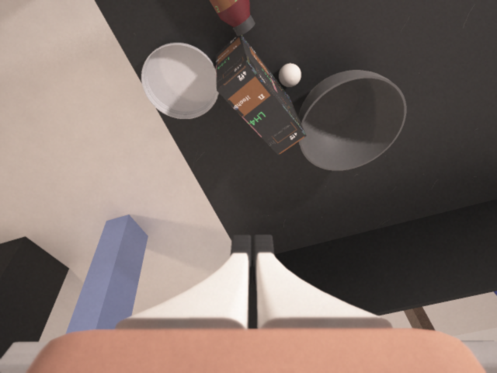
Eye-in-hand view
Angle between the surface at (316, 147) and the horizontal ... 66 deg
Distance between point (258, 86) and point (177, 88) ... 18.1cm
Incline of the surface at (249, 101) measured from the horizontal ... 0 deg
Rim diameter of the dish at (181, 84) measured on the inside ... 11.8cm
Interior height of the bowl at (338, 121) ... 8.7cm
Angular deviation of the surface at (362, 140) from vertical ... 24 deg
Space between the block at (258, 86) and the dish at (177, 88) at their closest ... 0.7cm
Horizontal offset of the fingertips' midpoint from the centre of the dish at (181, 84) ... 11.9cm
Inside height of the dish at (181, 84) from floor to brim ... 1.9cm
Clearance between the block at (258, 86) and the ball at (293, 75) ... 0.5cm
